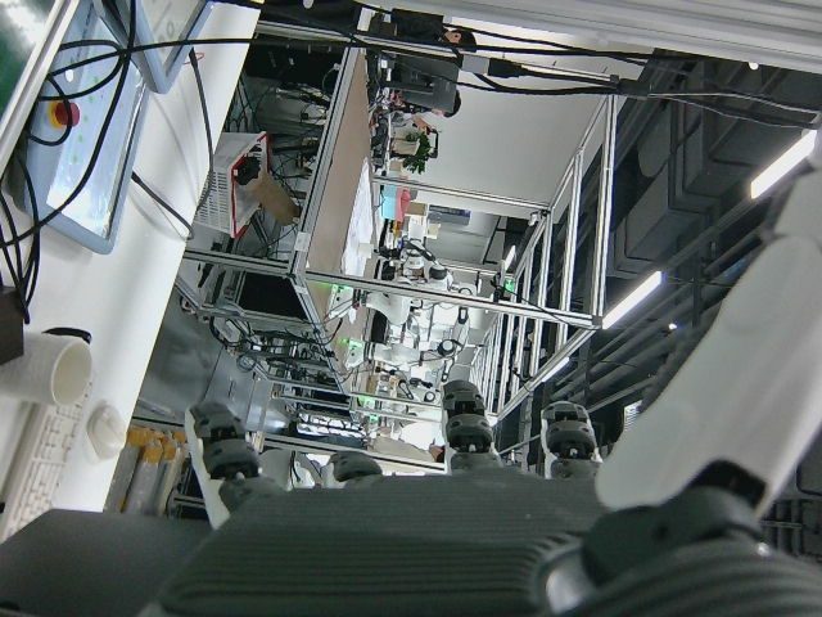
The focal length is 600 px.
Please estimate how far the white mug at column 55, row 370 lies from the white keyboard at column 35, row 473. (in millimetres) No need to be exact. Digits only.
166
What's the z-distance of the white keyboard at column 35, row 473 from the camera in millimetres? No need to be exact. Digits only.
804
